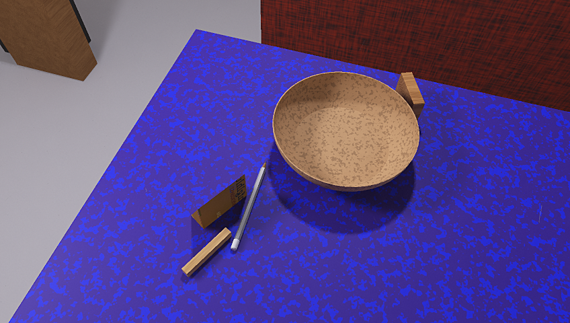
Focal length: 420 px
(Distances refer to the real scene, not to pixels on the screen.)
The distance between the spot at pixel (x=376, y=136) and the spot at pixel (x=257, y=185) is 171 mm.
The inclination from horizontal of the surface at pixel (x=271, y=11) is 90°.
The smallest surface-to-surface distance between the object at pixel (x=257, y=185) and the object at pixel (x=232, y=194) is 5 mm.
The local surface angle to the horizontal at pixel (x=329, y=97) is 43°.
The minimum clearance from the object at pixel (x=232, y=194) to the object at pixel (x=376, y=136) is 51 mm.
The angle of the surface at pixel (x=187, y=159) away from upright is 90°.
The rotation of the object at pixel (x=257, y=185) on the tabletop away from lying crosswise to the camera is 74°.
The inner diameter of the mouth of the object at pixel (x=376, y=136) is 175 mm.
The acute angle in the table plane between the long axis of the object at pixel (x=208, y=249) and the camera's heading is 39°.
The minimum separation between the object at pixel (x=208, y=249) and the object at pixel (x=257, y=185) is 4 mm.
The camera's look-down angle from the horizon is 56°.
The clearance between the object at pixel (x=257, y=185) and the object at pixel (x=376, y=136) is 28 mm.
